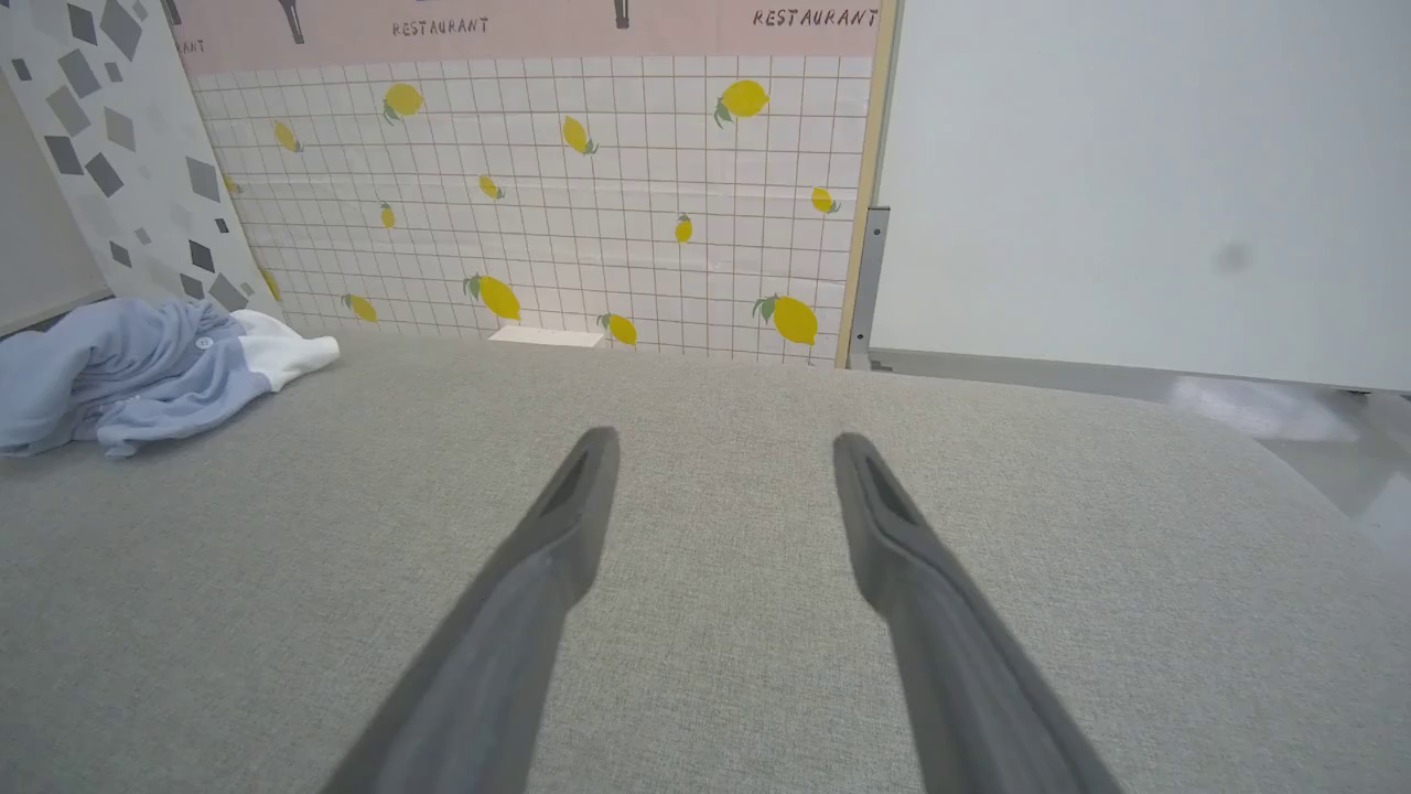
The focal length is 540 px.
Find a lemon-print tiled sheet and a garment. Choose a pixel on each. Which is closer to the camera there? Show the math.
Lemon-print tiled sheet: at (604, 202), depth ≈ 94.2 cm
Garment: at (139, 373), depth ≈ 38.5 cm
Depths: 38.5 < 94.2
Answer: garment
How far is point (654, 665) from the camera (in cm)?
24.0
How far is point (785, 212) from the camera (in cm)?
89.2
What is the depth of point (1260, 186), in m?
0.884
